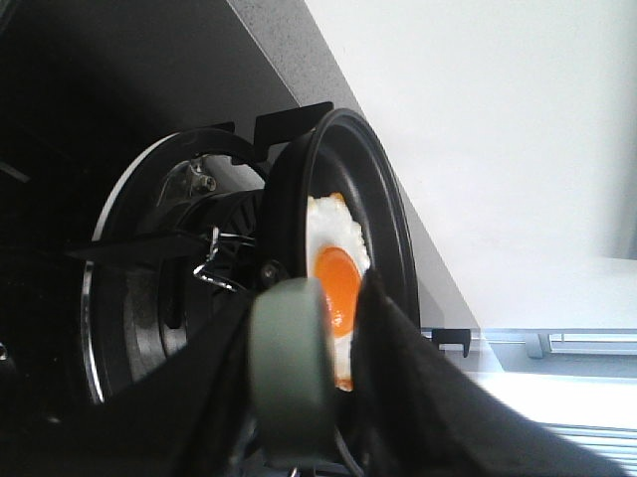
Prompt: which one is more distant the spot at (529, 309) or the spot at (340, 79)
Response: The spot at (529, 309).

Prompt: From where this photo was taken, how far away is the spot at (123, 54)? A rough figure will do.
Response: About 23 centimeters.

Prompt: How far does the camera sit from the spot at (75, 54)? A rough figure will do.
Response: About 21 centimeters.

Prompt: Estimate the real-world distance between the spot at (529, 309) and the spot at (340, 79). A rough figure will do.
Response: About 77 centimeters.

